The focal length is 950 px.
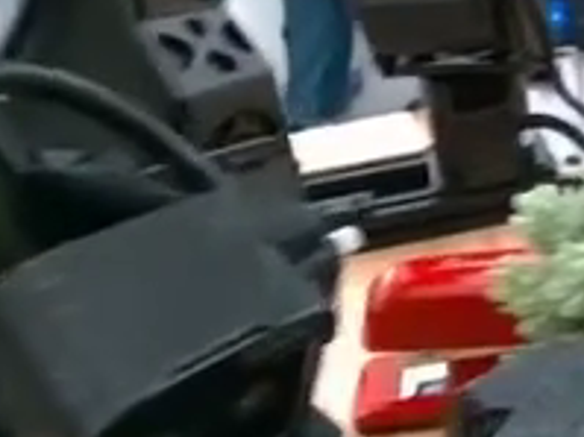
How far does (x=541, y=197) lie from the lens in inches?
9.71

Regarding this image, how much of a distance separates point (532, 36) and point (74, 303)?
0.335 meters

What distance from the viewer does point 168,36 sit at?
0.269 m

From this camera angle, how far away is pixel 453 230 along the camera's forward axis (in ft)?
1.648

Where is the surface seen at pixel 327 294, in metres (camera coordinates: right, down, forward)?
(0.007, 0.014, 0.176)

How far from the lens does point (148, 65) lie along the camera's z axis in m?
0.263

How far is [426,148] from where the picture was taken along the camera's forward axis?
23.32 inches

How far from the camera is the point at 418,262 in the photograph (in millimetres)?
373

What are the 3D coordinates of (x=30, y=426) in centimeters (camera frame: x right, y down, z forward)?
(-4.1, 3.4, 16.9)

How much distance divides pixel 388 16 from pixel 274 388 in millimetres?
300

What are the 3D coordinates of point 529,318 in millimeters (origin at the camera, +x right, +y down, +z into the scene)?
(61, 26, 241)

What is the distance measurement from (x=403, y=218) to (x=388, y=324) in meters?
0.144

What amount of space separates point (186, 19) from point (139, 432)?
5.75 inches

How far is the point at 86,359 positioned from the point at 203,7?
5.71 inches

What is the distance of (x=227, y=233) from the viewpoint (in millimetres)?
175

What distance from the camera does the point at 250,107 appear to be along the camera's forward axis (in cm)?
27.6

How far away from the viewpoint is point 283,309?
167mm

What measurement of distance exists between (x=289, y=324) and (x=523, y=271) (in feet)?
0.323
